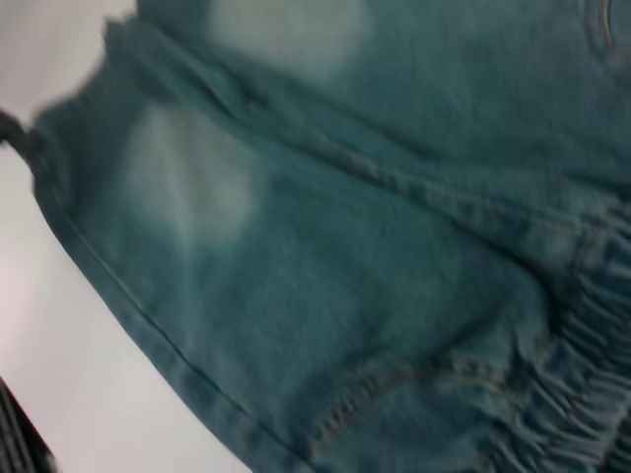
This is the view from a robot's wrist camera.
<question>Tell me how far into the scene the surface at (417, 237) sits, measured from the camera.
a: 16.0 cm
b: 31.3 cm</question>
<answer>b</answer>
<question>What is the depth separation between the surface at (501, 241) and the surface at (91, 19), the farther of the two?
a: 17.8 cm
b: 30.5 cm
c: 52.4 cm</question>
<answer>b</answer>
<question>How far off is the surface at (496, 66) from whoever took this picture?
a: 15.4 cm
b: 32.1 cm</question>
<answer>b</answer>
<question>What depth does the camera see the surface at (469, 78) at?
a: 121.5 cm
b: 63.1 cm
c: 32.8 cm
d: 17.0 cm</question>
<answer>c</answer>
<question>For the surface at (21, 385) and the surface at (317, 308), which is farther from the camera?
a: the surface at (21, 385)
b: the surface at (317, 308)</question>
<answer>a</answer>
